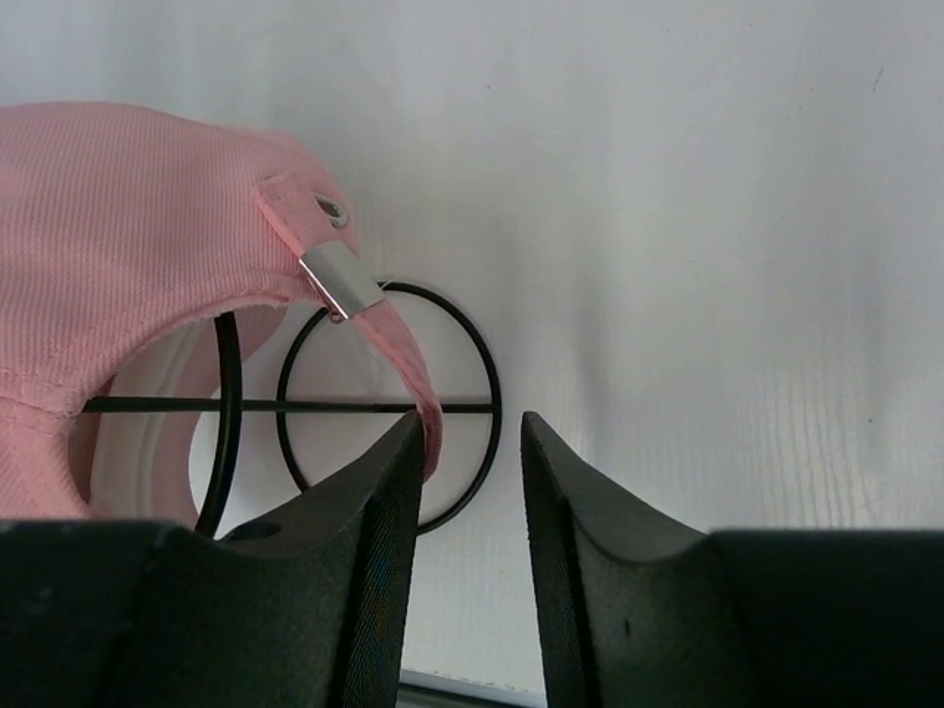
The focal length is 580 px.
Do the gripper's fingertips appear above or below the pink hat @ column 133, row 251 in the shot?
below
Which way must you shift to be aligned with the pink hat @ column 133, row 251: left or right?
left
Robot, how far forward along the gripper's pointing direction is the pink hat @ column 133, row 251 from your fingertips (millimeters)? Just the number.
21
